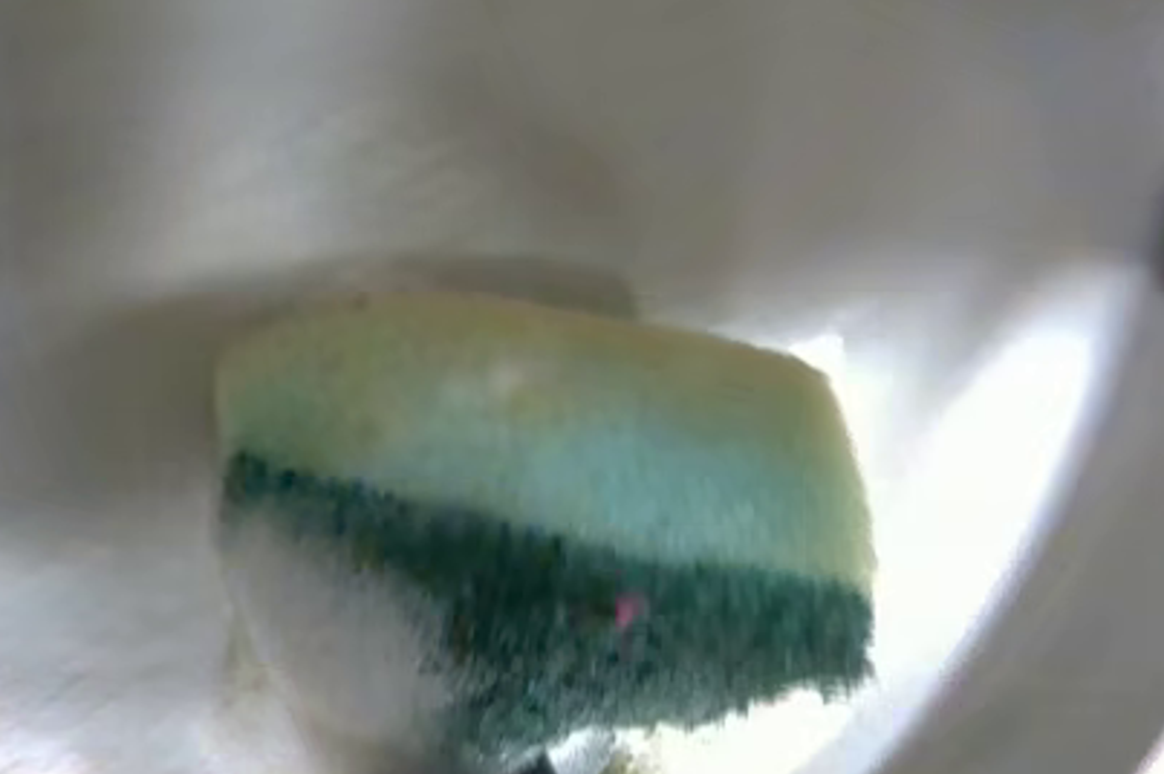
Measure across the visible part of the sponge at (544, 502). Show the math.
True size ≈ 3.9 cm
Opposite edges: (544, 310), (544, 743)
Size in the image = 743 - 310 = 433 px
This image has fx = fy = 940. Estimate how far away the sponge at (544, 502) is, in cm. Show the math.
Distance = focal length × true size / size in the image = 940 × 3.9 / 433 = 8.5 cm
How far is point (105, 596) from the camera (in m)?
0.088
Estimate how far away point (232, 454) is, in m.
0.083
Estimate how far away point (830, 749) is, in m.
0.133
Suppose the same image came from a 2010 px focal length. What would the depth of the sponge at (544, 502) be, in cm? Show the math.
Distance = focal length × true size / size in the image = 2010 × 3.9 / 433 = 18.1 cm
